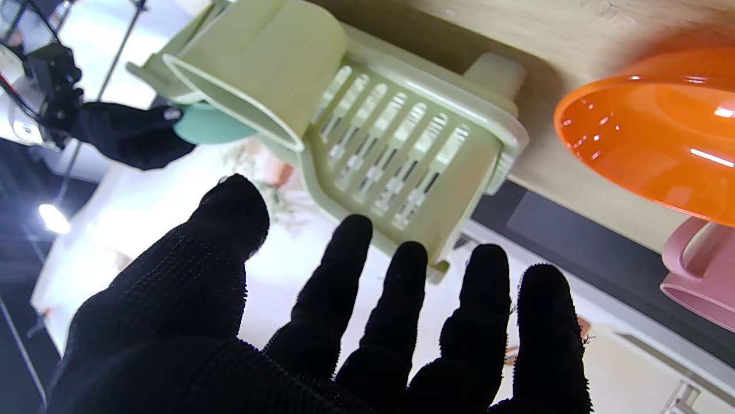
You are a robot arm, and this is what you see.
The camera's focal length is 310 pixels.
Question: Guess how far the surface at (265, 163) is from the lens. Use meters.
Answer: 0.871 meters

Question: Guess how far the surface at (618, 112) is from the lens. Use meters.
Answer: 0.207 meters

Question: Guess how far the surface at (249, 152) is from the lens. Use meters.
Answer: 0.881 meters

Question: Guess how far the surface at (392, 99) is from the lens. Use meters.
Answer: 0.273 meters

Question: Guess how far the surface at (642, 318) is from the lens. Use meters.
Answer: 0.502 meters

